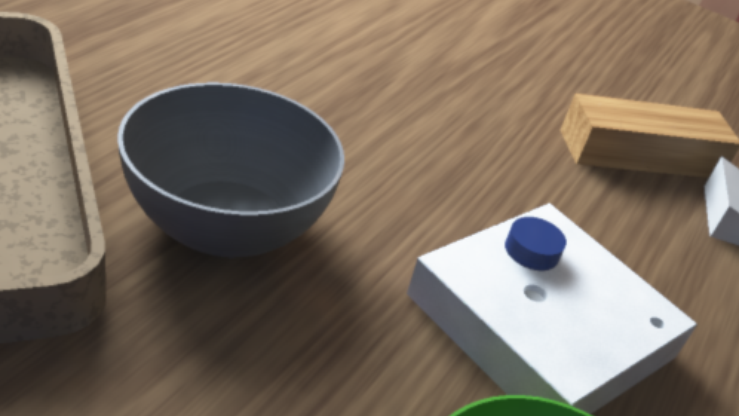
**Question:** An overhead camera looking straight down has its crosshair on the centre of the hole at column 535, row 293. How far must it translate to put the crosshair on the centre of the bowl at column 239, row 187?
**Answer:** 0.13 m

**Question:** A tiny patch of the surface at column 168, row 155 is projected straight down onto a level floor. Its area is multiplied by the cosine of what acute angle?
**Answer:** 57°

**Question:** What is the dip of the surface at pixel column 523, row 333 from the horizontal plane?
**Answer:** 0°

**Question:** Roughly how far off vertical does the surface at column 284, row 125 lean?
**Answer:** 14°

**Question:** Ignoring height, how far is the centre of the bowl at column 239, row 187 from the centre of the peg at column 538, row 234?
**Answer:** 0.12 m

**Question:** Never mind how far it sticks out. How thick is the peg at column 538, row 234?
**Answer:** 0.02 m

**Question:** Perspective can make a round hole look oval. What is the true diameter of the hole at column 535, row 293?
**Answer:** 0.01 m

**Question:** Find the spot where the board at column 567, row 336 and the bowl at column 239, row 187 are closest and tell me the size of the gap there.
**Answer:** 0.04 m

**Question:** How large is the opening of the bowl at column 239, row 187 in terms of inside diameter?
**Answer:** 0.08 m

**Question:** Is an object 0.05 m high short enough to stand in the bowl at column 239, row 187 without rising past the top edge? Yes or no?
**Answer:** no

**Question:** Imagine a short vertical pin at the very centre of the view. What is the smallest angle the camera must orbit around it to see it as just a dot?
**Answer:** 53°

